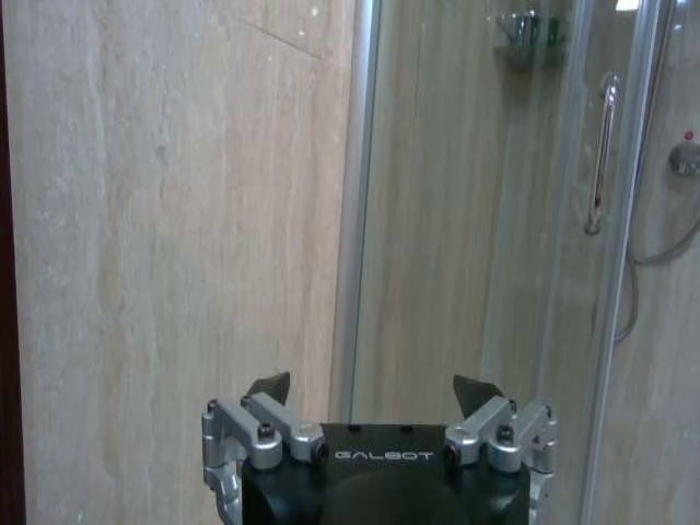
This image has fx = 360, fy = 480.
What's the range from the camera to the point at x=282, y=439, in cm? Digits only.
12.7
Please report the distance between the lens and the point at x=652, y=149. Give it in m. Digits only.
1.043
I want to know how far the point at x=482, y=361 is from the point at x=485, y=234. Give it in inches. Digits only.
5.9
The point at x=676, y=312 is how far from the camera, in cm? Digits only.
101.6
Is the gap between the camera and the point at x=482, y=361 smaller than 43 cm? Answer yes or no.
no
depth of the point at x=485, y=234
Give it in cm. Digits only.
55.8
